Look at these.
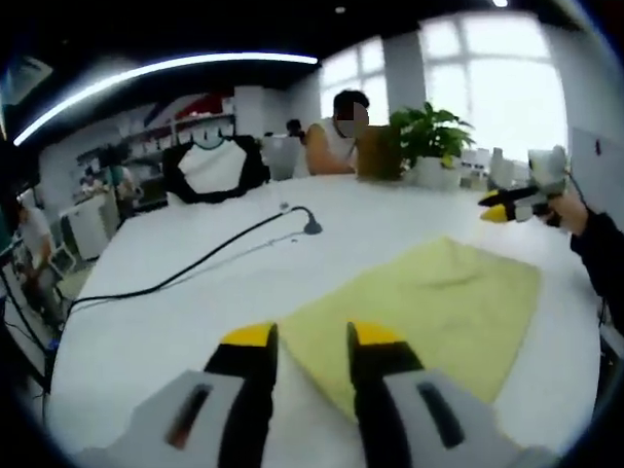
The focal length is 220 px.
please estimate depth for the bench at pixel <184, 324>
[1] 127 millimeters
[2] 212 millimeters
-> 2
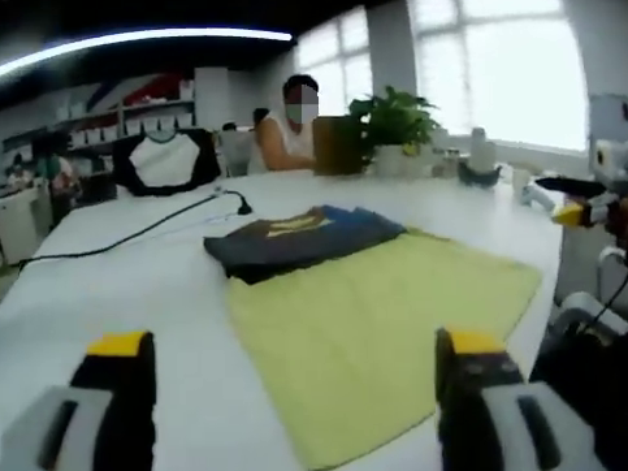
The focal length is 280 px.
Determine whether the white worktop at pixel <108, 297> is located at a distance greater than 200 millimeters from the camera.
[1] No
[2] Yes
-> 2
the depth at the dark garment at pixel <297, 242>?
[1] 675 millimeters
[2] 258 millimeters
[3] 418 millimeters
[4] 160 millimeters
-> 3
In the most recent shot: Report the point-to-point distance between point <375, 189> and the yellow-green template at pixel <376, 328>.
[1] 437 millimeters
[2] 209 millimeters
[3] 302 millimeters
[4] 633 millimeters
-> 4
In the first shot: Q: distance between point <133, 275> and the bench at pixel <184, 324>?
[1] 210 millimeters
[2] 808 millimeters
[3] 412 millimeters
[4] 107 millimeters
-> 1
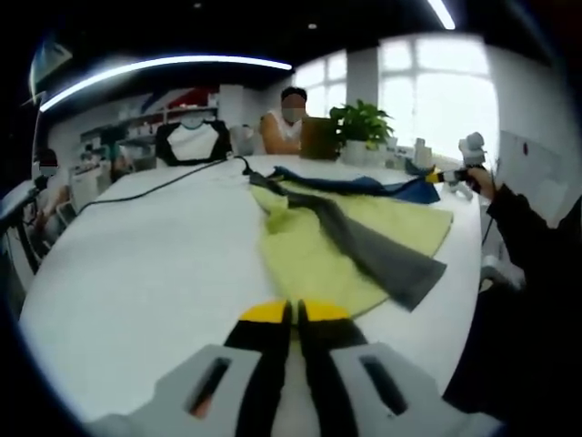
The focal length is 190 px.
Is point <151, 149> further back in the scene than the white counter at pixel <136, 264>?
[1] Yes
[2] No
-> 1
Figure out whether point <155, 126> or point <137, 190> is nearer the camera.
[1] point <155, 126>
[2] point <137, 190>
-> 2
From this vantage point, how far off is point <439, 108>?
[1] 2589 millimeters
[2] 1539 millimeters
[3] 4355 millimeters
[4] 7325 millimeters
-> 2
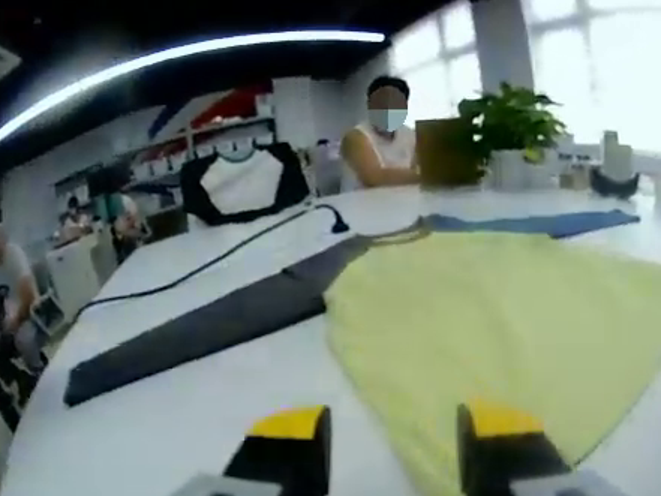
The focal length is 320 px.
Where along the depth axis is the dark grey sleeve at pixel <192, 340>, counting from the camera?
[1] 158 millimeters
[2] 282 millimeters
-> 2
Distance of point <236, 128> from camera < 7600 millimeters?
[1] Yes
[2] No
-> 1
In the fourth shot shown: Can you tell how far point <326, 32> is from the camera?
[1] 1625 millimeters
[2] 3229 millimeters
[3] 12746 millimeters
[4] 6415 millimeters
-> 2
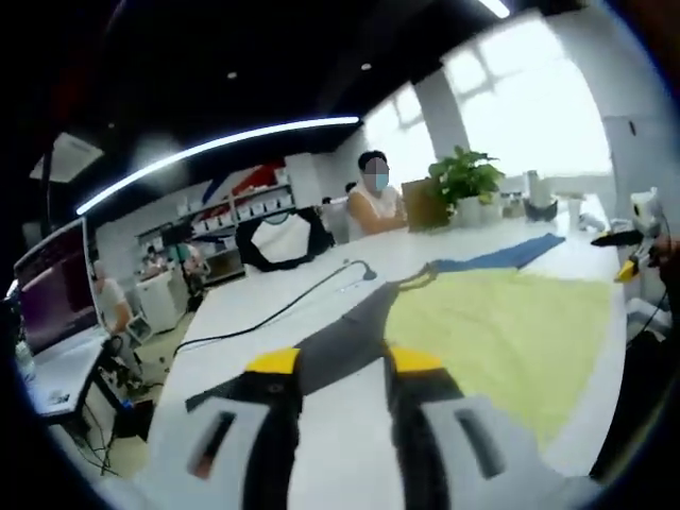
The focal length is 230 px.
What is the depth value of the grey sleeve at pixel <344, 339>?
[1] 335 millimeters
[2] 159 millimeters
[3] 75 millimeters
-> 1
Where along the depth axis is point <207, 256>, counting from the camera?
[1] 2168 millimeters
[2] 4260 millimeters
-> 2
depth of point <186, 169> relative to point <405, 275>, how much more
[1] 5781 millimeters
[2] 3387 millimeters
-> 2
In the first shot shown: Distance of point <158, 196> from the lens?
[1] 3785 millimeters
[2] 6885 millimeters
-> 1
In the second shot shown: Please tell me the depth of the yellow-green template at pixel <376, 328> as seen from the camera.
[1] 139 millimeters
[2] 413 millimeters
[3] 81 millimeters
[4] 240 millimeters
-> 4
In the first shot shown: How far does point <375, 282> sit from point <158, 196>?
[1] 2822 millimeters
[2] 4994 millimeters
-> 2
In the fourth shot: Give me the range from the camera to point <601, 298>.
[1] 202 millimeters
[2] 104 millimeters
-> 1
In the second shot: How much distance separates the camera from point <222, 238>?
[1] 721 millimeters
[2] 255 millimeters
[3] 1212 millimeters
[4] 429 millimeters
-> 4
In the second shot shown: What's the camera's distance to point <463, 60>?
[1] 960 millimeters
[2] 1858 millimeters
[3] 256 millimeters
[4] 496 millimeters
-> 2
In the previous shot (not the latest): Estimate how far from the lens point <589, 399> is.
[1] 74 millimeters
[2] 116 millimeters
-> 2
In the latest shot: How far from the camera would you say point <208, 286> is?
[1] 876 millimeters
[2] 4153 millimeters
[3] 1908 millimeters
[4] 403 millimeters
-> 2
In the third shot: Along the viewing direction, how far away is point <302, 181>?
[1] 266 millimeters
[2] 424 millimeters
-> 2
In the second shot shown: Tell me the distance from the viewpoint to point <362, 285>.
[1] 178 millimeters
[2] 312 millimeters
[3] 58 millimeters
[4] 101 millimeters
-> 2
